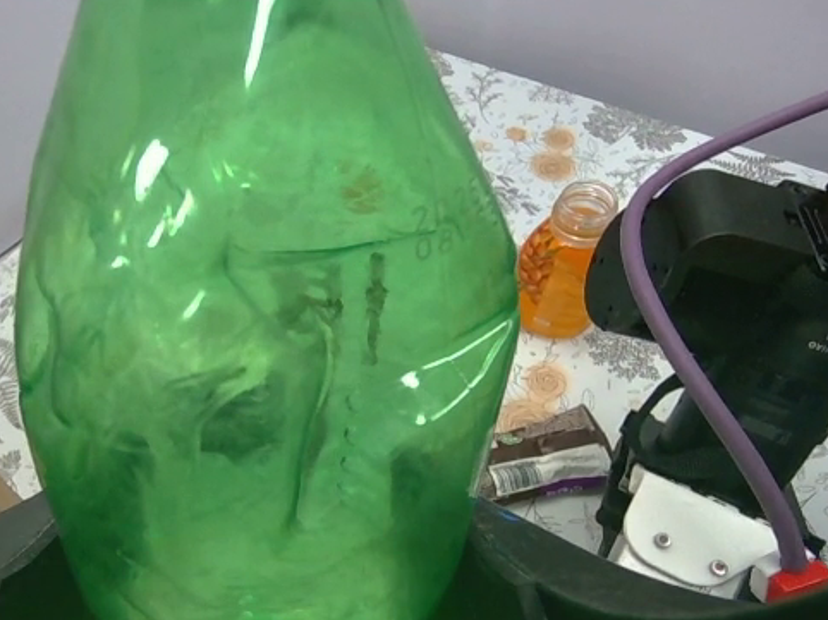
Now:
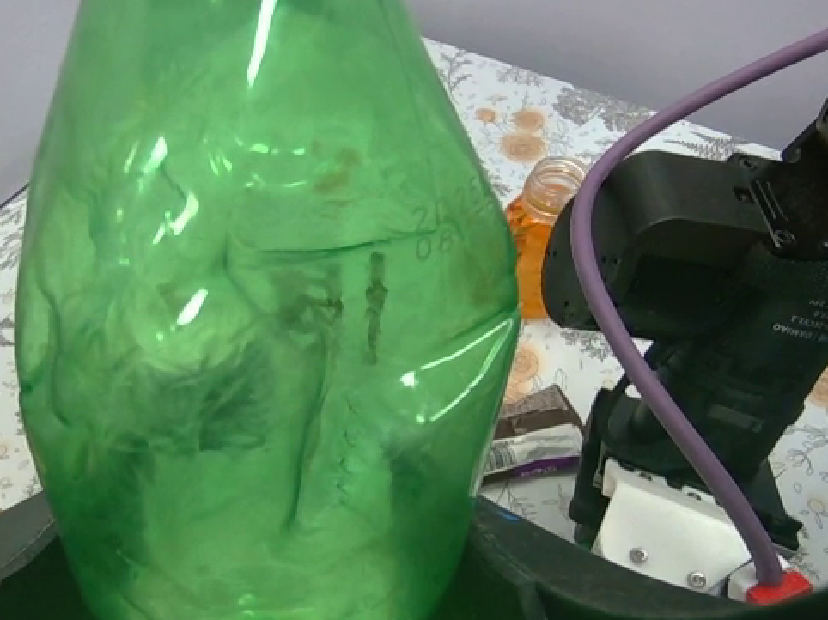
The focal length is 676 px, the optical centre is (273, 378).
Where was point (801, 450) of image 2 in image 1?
out of view
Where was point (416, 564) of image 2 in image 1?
on the gripper
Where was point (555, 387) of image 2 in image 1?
[582, 407]
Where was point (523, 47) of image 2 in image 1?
[554, 65]
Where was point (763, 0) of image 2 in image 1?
[799, 19]
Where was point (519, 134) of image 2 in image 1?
[549, 153]
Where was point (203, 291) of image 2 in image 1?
moved
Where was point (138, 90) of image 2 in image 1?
moved
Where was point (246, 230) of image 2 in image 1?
moved
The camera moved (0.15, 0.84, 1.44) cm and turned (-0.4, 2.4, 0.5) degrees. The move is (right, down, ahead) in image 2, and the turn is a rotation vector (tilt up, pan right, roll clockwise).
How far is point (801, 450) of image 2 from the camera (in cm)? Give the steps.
Same point in image 1: out of view, so can't triangulate
Estimated depth ≈ 43.1 cm
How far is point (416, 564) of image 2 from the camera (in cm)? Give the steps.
Same point in image 1: it moves with the camera, so can't triangulate
Estimated depth ≈ 8.1 cm
